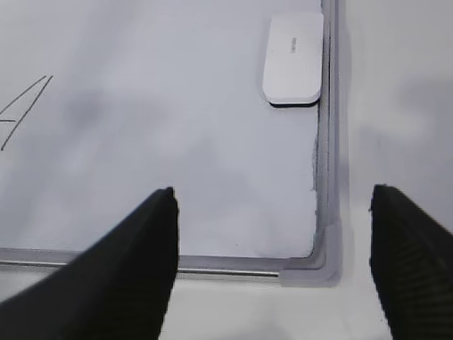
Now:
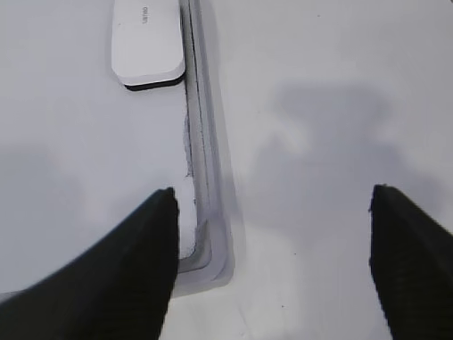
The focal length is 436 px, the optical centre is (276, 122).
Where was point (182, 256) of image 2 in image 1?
[301, 255]
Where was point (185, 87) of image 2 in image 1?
[318, 110]
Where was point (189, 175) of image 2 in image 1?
[313, 189]
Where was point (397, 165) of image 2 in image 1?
out of view
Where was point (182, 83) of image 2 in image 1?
[316, 106]
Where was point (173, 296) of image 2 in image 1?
[291, 286]
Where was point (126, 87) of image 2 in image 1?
[270, 104]
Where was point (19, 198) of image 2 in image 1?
[184, 183]
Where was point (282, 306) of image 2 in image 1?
[378, 316]
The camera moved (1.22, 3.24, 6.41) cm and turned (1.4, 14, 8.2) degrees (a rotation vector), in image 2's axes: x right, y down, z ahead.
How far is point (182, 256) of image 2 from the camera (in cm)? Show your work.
Match in image 1: (301, 255)
Lens distortion: small
Corrected for the turn = (301, 255) rotated by (-1.4, -14, -8.2) degrees = (214, 271)
Disparity in x = 214 - 182 = 32 px
Pixels from centre = 214 - 276 = -62 px
Depth = (focal length * move right - pixels from centre * move ahead) / disparity = (436 * 1.22 - (-62) * 6.41) / 32 = (531.92 - (-397.42)) / 32 = 929.34 / 32 = 29.0 cm
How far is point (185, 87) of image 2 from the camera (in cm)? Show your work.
Match in image 1: (318, 110)
Lens distortion: small
Corrected for the turn = (318, 110) rotated by (-1.4, -14, -8.2) degrees = (210, 122)
Disparity in y = 122 - 87 = 35 px
Pixels from centre = 122 - 122 = 0 px
Depth = (focal length * move down - pixels from centre * move ahead) / disparity = (436 * 3.24 - 0 * 6.41) / 35 = (1412.64 - 0) / 35 = 1412.64 / 35 = 40.4 cm
